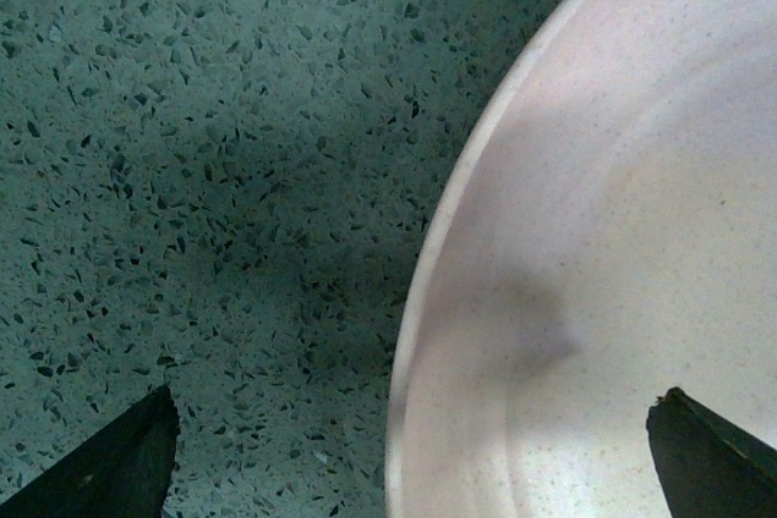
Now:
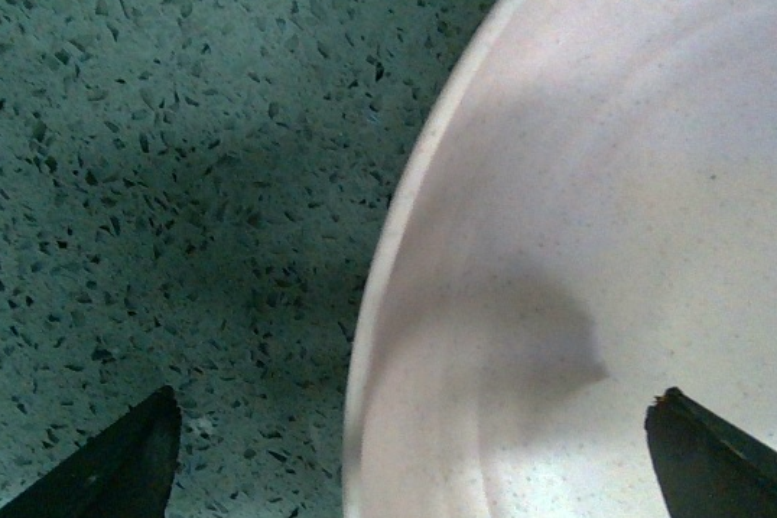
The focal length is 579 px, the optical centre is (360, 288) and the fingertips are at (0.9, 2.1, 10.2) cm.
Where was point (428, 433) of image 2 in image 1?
[460, 436]
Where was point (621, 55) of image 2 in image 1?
[634, 93]
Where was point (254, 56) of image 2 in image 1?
[305, 97]
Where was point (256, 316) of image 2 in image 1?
[303, 327]
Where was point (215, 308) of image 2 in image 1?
[267, 319]
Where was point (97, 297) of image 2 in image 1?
[163, 309]
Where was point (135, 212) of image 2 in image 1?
[198, 233]
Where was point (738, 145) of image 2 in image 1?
[745, 173]
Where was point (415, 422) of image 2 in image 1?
[448, 424]
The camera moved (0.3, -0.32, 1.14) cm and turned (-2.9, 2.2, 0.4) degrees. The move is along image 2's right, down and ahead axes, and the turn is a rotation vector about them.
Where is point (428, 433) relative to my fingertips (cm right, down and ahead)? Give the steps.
In image 1: (460, 436)
Lens distortion: small
Corrected for the turn = (460, 436) rotated by (2.9, -2.2, -0.4) degrees = (437, 404)
Parallax in y = 404 − 433 = -29 px
Pixels from centre = 404 − 288 = 116 px
Depth = (focal length × move down − pixels from centre × move ahead) / parallax = (579 × (-0.32) − 116 × 1.14) / (-29) = (-185.28 − 132.24) / (-29) = -317.52 / (-29) = 10.9 cm
Right of the camera = (x − centre x) × depth / focal length = (428 − 360) × 10.9 / 579 = 1.3 cm
Down from the camera = (y − centre y) × depth / focal length = (433 − 288) × 10.9 / 579 = 2.7 cm
Offset = (right, down, depth) − fingertips = (1.3, 2.7, 10.9) − (0.9, 2.1, 10.2) = (0.4, 0.6, 0.7) cm
Between the fingers? yes
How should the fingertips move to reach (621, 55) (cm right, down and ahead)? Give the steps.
In image 1: (634, 93)
Lens distortion: small, but there's too little parallax to triangulate reliably
Depth by eye ≈ 10.4 cm
Right of the camera = (x − centre x) × depth / focal length = (621 − 360) × 10.4 / 579 = 4.7 cm
Down from the camera = (y − centre y) × depth / focal length = (55 − 288) × 10.4 / 579 = -4.2 cm
Offset = (right, down, depth) − fingertips = (4.7, -4.2, 10.4) − (0.9, 2.1, 10.2) = (3.8, -6.3, 0.2) cm
Between the fingers? no
